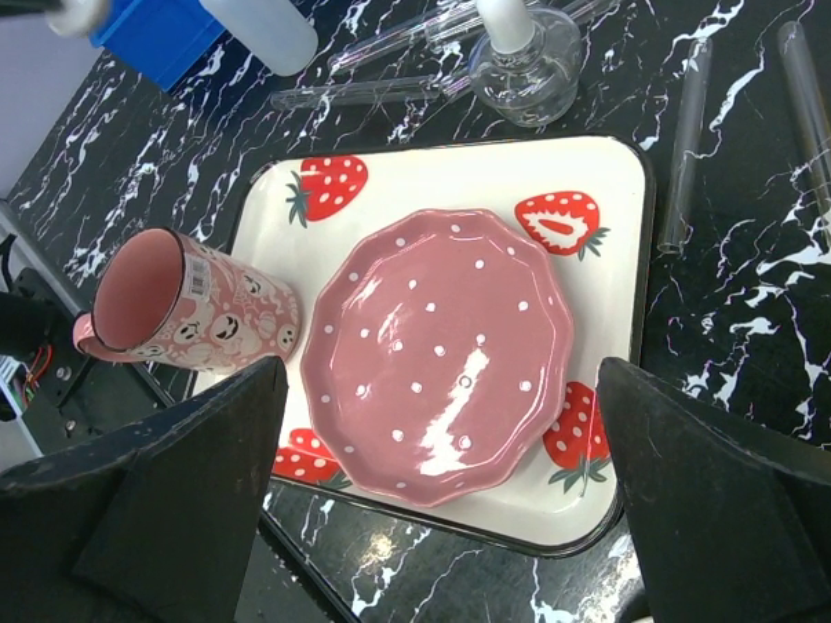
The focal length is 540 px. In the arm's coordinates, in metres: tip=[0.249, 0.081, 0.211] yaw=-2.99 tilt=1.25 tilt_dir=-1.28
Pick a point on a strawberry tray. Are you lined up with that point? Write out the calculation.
Strawberry tray: pixel (576, 195)
Spot straight below the gripper: (576, 435)
Error right in the picture: about 0.016 m
Error up in the picture: about 0.156 m
Picture right, in the arm's axes = (cos(yaw), sin(yaw)) = (cos(-2.99), sin(-2.99)) = (-0.989, -0.151)
Picture up, in the arm's axes = (-sin(yaw), cos(yaw)) = (0.151, -0.989)
Move = error right * picture right + error up * picture up = 0.016 * (-0.989, -0.151) + 0.156 * (0.151, -0.989) = (0.008, -0.157) m
New position = tip + move = (0.249, 0.081) + (0.008, -0.157) = (0.257, -0.076) m
Distance to move = sqrt(0.008^2 + (-0.157)^2) = 0.157 m
Lined up (within 0.02 m)? 0.157 >= 0.02, so no
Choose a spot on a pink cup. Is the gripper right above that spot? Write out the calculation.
Pink cup: pixel (179, 305)
Spot straight below the gripper: (576, 435)
Error right in the picture: about -0.211 m
Error up in the picture: about 0.077 m
Picture right, in the arm's axes = (cos(yaw), sin(yaw)) = (cos(-2.99), sin(-2.99)) = (-0.989, -0.151)
Picture up, in the arm's axes = (-sin(yaw), cos(yaw)) = (0.151, -0.989)
Move = error right * picture right + error up * picture up = -0.211 * (-0.989, -0.151) + 0.077 * (0.151, -0.989) = (0.220, -0.044) m
New position = tip + move = (0.249, 0.081) + (0.220, -0.044) = (0.469, 0.037) m
Distance to move = sqrt(0.220^2 + (-0.044)^2) = 0.224 m
Lined up (within 0.02 m)? 0.224 >= 0.02, so no
